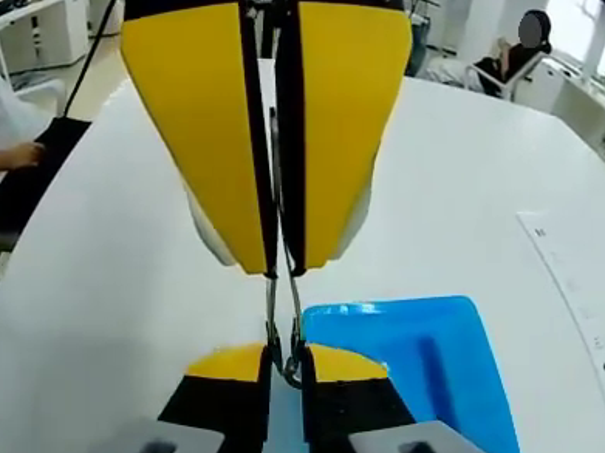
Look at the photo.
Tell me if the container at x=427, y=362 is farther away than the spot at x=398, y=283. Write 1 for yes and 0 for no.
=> 0
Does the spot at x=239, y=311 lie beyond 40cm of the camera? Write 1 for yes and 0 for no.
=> 0
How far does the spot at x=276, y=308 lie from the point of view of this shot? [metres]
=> About 0.239m
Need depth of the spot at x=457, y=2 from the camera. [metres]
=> About 3.298m
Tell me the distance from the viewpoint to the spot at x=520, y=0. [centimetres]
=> About 253.9cm
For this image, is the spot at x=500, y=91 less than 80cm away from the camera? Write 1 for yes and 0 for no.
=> 0
